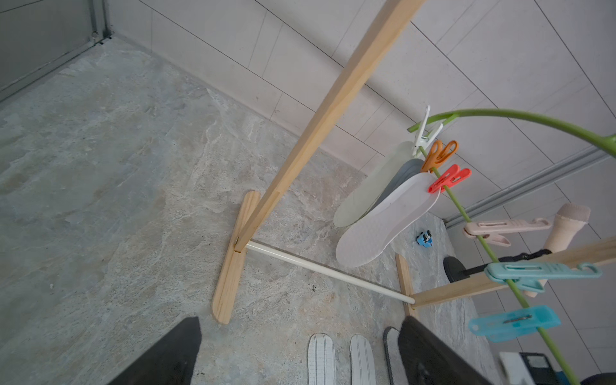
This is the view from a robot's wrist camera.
Q1. How much does the wrist need to advance for the fingertips to be even with the red clothespin @ x=454, y=175?
[A] 0.187 m
[B] 0.124 m
A1. A

Q2. how much do we shift the wrist sideways to center the fingers on the red clothespin @ x=454, y=175
[A] right: 0.191 m
[B] left: 0.191 m
A2. A

